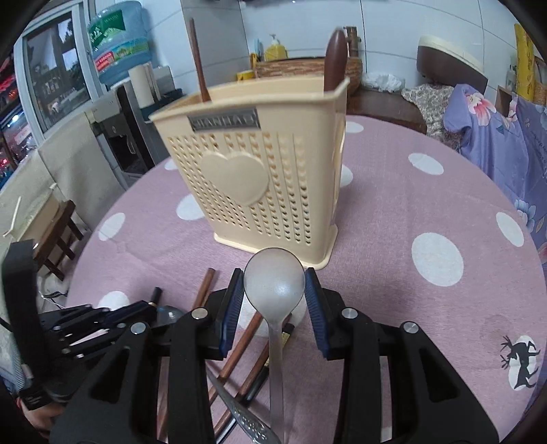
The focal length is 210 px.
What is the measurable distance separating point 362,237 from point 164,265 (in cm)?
22.8

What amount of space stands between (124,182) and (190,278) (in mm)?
1030

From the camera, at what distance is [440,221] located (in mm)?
200

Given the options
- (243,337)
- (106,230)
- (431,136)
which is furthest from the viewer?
(431,136)

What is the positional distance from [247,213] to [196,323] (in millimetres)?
112

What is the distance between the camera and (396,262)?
179 mm

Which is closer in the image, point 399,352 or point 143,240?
point 399,352

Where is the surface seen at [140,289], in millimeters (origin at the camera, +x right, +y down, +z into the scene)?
(-157, 81, 201)

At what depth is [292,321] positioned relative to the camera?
16.0 centimetres

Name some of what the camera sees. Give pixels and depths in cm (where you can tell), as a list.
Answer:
- wooden stool [58,236]
- steel spoon [274,277]: 12.1 cm
- chopstick [200,74]
- purple-covered seat [506,143]
- rounded brown handle [337,58]: 10.2 cm
- cream heart-pattern utensil holder [260,178]: 13.3 cm

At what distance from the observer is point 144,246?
0.816ft

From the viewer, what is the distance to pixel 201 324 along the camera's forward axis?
70 millimetres

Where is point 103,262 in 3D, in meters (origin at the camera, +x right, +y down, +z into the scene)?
(-0.265, 0.065, 0.240)

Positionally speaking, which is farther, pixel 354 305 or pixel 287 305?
pixel 354 305

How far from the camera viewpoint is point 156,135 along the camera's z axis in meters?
0.71

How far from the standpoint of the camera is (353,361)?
5.1 centimetres

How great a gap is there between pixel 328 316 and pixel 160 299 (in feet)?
0.62

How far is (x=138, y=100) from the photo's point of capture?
0.55m
